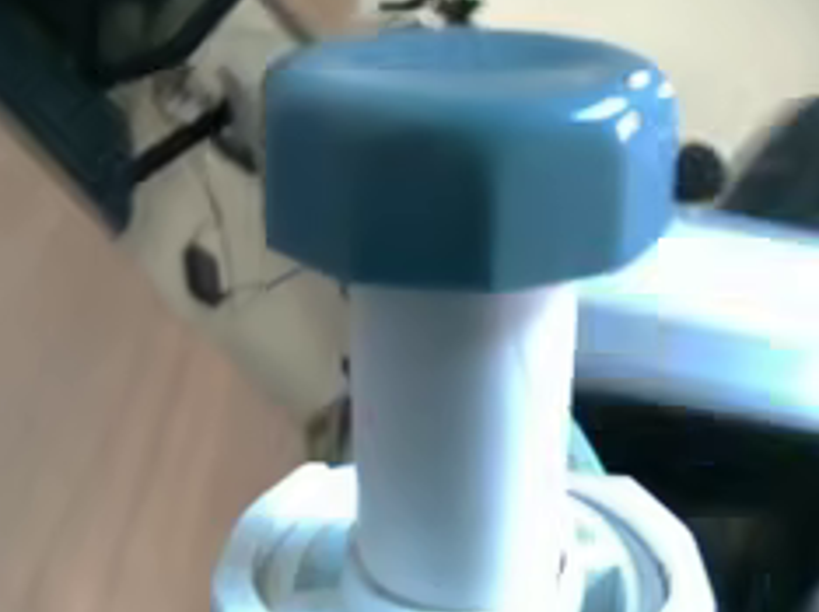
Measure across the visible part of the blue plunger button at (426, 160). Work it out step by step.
Physical size ≈ 2.5 cm
Endpoints: (267, 160), (673, 160)
Apparent size = 673 - 267 = 406 px
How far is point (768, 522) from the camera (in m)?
0.124
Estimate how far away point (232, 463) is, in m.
0.861
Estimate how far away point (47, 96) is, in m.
1.646
